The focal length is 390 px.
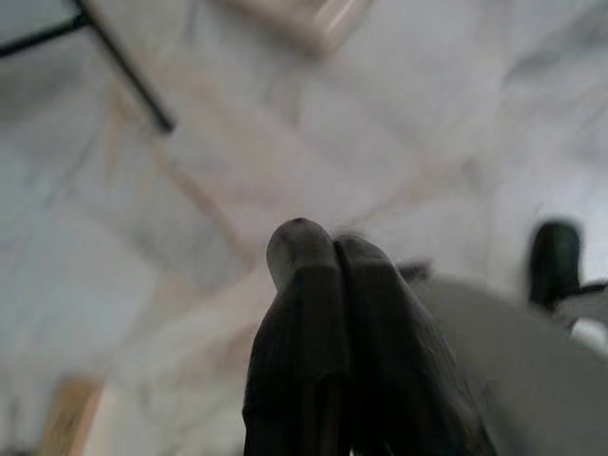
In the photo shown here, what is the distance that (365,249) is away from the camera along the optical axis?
0.08 m

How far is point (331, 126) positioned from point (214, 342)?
0.39 metres

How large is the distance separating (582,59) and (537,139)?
0.14m

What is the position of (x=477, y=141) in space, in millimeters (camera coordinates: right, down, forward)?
(271, -139, 604)

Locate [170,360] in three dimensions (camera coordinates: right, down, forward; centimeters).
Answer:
(-21.7, 21.2, 62.3)

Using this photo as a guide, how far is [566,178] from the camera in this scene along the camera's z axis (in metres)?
0.60

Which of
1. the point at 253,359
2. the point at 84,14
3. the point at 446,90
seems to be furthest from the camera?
the point at 446,90

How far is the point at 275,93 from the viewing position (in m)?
0.61

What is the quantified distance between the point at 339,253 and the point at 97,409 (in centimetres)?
68.5

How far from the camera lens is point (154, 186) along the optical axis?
2.040 feet

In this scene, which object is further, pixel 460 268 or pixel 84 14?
pixel 460 268

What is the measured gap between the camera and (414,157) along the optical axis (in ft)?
1.99

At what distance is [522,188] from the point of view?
60.3 centimetres

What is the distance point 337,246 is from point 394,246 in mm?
541

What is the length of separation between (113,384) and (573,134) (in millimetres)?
836

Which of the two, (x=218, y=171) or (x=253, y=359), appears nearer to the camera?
(x=253, y=359)

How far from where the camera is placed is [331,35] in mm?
546

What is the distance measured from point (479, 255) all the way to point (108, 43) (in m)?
0.60

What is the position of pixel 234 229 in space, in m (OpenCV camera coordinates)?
(-0.113, 0.000, 0.617)

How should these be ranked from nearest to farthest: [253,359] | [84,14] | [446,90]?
[253,359] < [84,14] < [446,90]

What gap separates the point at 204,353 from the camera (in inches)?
24.47

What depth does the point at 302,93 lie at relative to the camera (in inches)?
24.06
